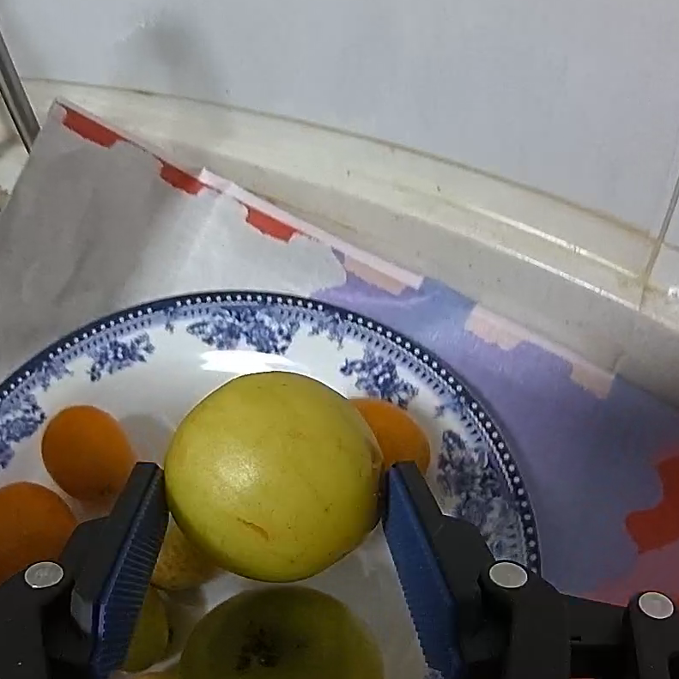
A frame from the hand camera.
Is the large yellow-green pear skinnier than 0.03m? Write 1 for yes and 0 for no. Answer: 0
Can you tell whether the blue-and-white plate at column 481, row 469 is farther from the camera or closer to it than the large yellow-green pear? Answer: farther
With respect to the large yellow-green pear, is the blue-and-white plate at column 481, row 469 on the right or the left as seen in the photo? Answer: right
